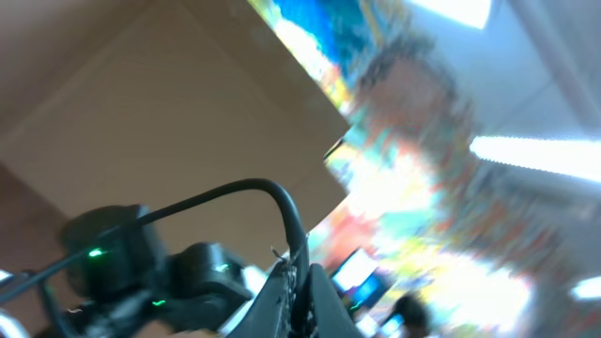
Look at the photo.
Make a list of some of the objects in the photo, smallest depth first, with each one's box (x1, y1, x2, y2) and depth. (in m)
beige partition panel: [0, 0, 347, 268], 0.857 m
fluorescent ceiling light: [470, 137, 601, 182], 2.272 m
colorful wall mural: [249, 0, 601, 337], 2.666 m

